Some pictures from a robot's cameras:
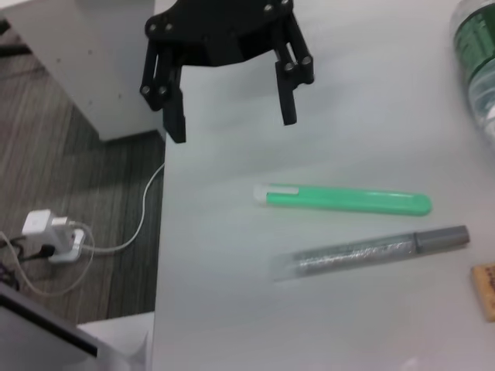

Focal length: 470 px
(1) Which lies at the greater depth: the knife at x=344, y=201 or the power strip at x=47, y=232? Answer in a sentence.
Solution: The farther one is the power strip.
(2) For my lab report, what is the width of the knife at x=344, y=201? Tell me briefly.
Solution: Probably around 1.7 cm.
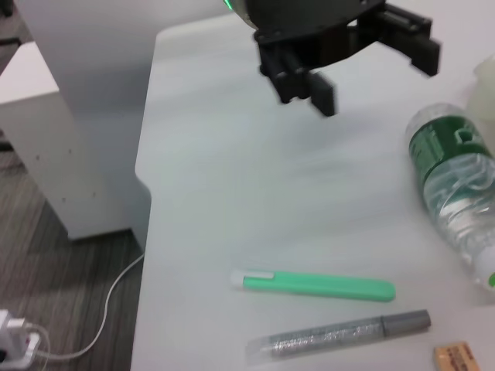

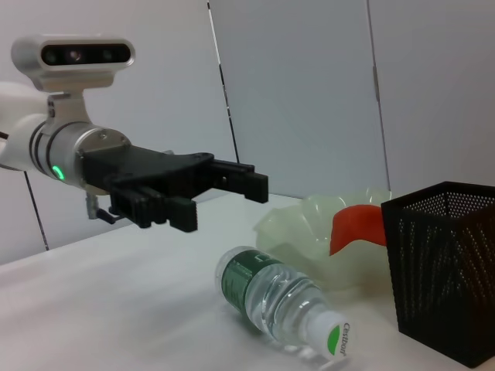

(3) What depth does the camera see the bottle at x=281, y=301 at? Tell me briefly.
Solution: 37.1 cm.
